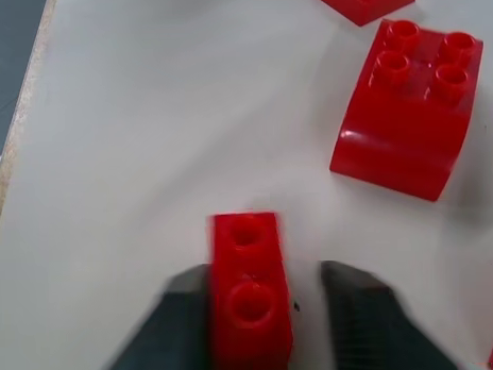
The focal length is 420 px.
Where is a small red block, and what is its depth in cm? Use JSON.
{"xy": [407, 116], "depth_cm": 11.0}
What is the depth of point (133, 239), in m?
0.116
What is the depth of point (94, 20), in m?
0.171
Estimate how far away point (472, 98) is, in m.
0.113
